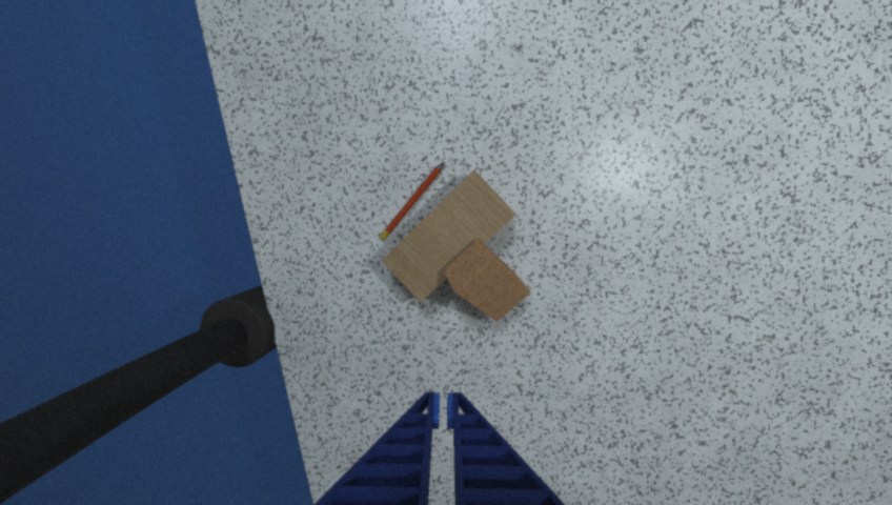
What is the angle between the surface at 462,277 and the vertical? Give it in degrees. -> 39
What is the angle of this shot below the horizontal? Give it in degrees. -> 80
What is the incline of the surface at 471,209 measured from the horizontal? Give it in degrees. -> 0
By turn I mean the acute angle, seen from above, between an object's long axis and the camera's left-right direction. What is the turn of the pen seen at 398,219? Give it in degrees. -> 50
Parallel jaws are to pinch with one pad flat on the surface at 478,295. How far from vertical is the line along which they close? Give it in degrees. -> 38
